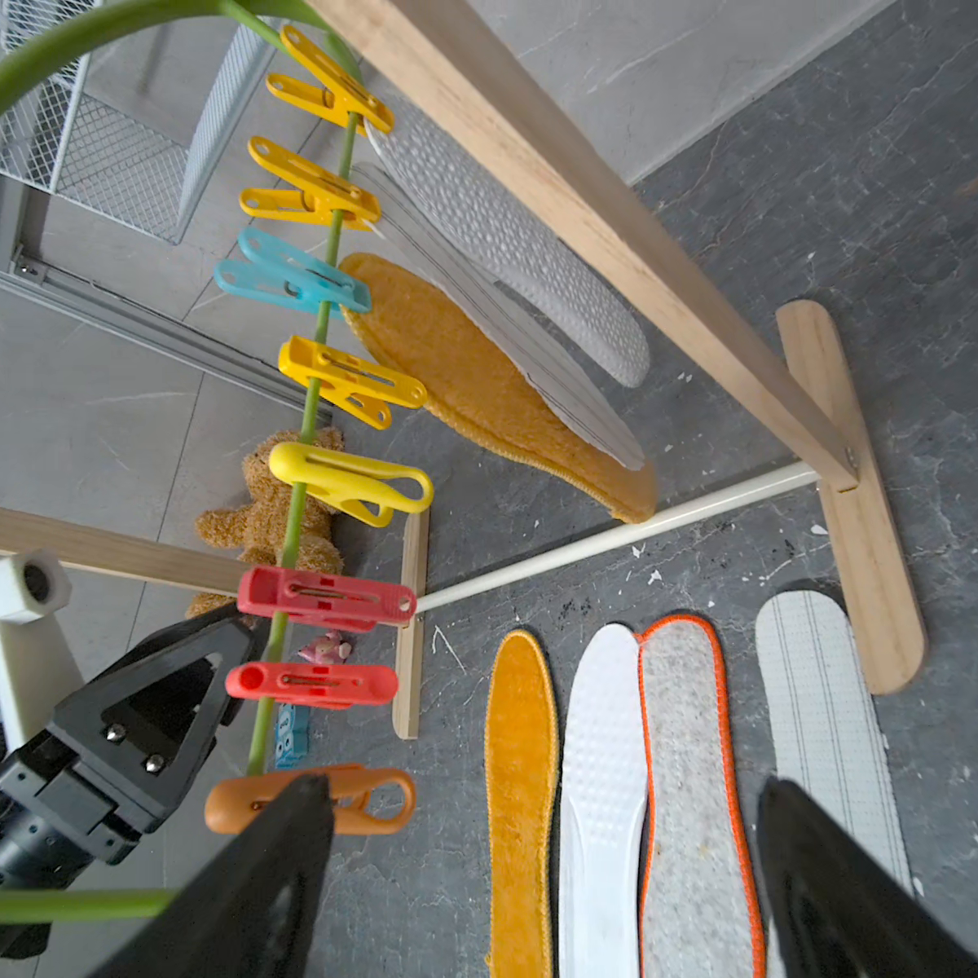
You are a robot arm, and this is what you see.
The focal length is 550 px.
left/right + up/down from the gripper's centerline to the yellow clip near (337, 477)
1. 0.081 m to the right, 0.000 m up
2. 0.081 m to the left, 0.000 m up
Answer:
2
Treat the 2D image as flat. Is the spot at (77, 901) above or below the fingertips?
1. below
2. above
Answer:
1
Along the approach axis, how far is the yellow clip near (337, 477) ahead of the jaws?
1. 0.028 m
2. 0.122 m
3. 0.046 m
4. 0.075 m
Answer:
2
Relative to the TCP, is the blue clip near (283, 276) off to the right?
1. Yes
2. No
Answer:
2
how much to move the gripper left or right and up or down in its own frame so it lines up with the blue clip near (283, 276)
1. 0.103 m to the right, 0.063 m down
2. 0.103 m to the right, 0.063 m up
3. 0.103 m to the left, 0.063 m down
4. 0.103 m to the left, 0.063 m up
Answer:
4
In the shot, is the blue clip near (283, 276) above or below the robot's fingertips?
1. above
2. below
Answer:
1
